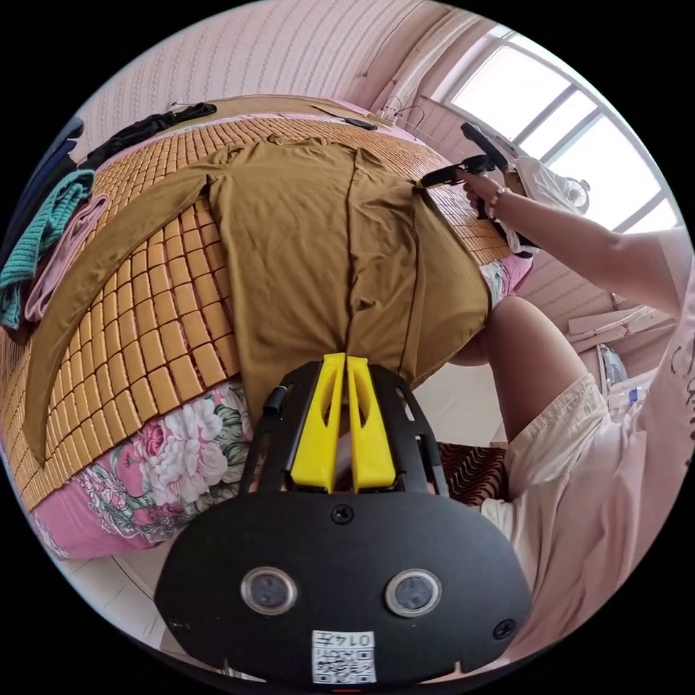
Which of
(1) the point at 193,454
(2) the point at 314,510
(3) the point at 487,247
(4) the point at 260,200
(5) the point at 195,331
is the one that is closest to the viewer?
(2) the point at 314,510

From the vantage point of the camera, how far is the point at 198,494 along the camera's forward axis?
12.1 cm

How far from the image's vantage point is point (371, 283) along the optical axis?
0.23 meters

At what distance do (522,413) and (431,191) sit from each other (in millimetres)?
579

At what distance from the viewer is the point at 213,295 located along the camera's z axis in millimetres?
171

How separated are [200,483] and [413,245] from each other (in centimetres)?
39.4

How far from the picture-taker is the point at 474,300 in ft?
1.05

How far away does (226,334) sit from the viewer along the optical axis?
0.17 m

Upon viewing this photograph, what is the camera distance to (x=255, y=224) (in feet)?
0.67

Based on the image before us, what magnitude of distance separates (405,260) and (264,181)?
0.846 ft

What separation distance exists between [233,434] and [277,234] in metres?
0.22

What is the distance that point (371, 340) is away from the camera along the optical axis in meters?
0.21

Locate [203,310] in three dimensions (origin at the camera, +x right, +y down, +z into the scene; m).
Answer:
(-0.140, -0.042, 0.163)

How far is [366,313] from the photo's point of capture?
21.7 centimetres

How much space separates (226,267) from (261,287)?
0.05 metres

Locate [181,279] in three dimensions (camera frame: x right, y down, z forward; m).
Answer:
(-0.175, -0.079, 0.160)

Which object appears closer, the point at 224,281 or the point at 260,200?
the point at 224,281

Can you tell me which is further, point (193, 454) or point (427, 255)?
point (427, 255)

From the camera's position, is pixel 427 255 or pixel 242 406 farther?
pixel 427 255

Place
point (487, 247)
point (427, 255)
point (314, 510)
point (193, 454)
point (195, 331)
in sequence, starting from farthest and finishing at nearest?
1. point (487, 247)
2. point (427, 255)
3. point (195, 331)
4. point (193, 454)
5. point (314, 510)

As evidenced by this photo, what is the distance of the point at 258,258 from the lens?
19.4cm

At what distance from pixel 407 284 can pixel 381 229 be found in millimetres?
102

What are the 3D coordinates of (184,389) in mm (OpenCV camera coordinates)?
(-138, 29, 135)
